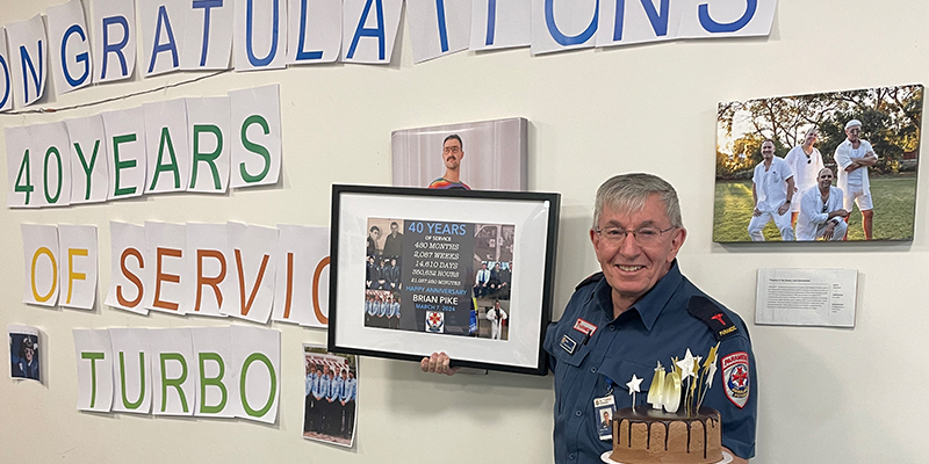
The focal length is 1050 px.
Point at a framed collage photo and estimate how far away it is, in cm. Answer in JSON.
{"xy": [443, 275], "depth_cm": 234.8}
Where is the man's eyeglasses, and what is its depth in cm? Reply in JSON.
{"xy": [636, 233], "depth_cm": 203.3}
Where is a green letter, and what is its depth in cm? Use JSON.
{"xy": [254, 149], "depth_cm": 268.6}
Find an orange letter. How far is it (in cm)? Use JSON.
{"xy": [243, 282], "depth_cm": 271.5}
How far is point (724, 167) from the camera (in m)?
2.165
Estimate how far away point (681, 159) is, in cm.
222.1
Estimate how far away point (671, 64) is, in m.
2.228
